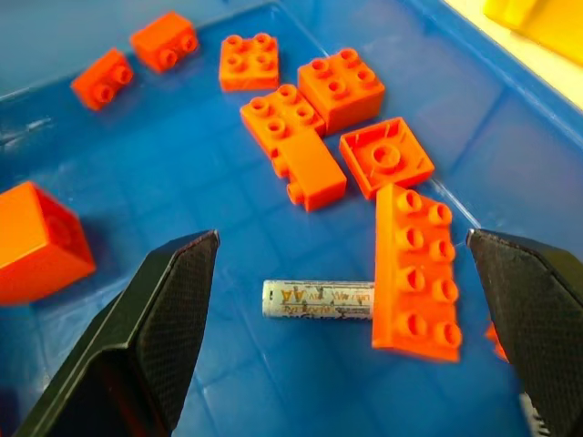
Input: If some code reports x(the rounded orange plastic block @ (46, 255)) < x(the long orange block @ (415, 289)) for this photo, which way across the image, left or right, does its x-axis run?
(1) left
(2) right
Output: (2)
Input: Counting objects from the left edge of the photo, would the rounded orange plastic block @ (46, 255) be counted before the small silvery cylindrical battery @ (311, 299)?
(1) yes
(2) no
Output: (1)
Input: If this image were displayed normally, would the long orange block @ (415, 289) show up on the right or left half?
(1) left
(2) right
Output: (2)
